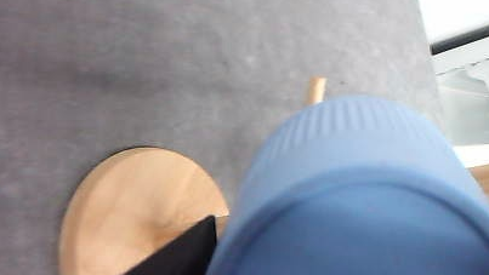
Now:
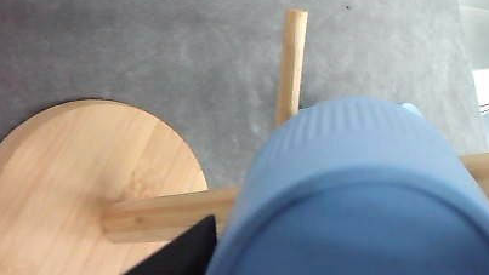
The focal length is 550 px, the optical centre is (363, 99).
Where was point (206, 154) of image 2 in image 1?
[230, 197]
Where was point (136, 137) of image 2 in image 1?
[181, 178]
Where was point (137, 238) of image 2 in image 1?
hidden
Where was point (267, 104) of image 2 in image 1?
hidden
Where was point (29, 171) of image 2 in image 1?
[108, 197]
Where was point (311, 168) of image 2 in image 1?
moved
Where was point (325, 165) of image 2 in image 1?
moved
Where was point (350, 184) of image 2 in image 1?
moved
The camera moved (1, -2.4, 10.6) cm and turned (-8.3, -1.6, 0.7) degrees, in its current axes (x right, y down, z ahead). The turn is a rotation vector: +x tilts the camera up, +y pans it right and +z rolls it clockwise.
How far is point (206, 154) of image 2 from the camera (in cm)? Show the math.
Match in image 1: (230, 197)
Lens distortion: small
With the camera's turn undone = (230, 197) rotated by (8.3, 1.6, -0.7) degrees = (249, 117)
Shift in x = 249 − 206 = 43 px
Pixels from centre = 249 − 363 = -114 px
Depth = (focal length × move right − pixels from centre × move ahead) / shift = (550 × 1 − (-114) × 10.6) / 43 = (550 − (-1208.4)) / 43 = 1758.4 / 43 = 40.9 cm
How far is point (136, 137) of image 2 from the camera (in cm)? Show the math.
Match in image 1: (181, 178)
Lens distortion: small
With the camera's turn undone = (181, 178) rotated by (8.3, 1.6, -0.7) degrees = (200, 100)
Shift in x = 200 − 136 = 64 px
Pixels from centre = 200 − 363 = -163 px
Depth = (focal length × move right − pixels from centre × move ahead) / shift = (550 × 1 − (-163) × 10.6) / 64 = (550 − (-1727.8)) / 64 = 2277.8 / 64 = 35.6 cm
